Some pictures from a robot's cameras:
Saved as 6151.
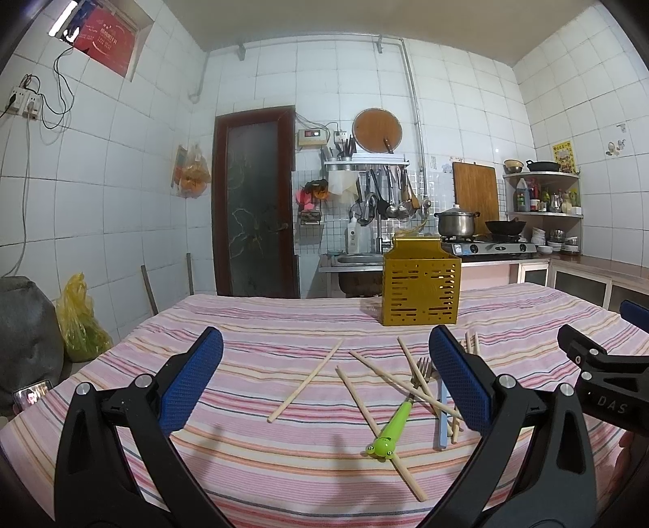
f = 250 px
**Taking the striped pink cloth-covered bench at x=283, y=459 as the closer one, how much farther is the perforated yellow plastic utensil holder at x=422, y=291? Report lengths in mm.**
282 mm

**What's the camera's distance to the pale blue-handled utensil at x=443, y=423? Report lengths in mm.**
183 mm

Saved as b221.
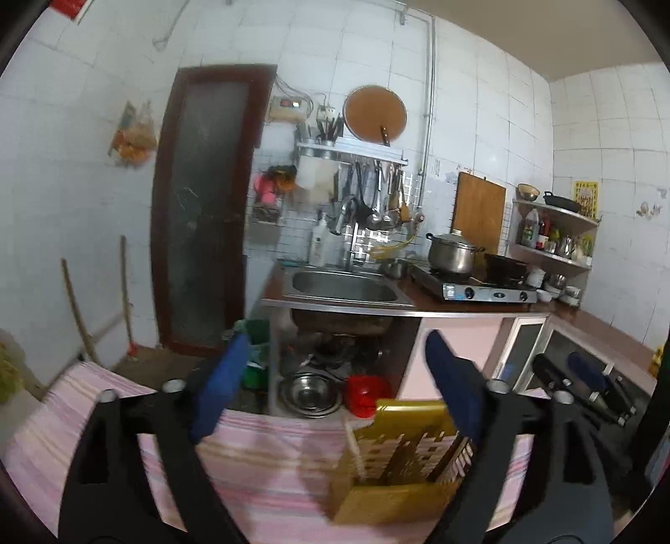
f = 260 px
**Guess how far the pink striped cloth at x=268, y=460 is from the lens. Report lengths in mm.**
271 mm

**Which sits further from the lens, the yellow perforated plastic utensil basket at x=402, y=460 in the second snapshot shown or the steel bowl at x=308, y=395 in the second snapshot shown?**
the steel bowl

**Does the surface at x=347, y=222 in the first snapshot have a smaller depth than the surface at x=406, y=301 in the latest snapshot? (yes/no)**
no

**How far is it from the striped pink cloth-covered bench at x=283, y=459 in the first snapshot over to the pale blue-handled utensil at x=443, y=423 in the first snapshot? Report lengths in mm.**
151 mm

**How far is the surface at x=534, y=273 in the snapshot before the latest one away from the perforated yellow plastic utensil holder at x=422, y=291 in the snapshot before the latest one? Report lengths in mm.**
1363 mm

